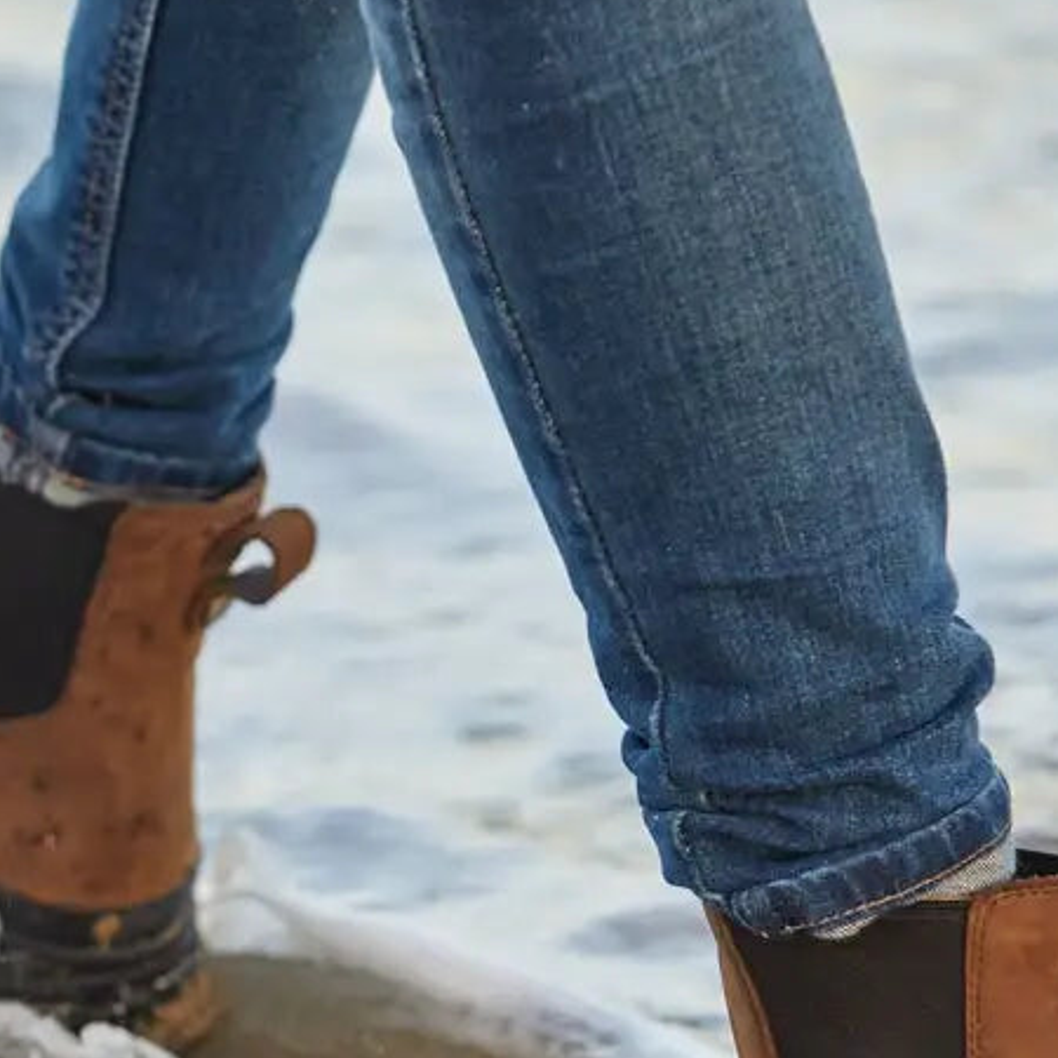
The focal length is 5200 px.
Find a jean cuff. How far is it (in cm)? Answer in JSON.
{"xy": [873, 873], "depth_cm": 158.7}
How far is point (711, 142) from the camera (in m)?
1.52
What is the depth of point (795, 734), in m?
1.56
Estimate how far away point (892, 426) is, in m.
1.56
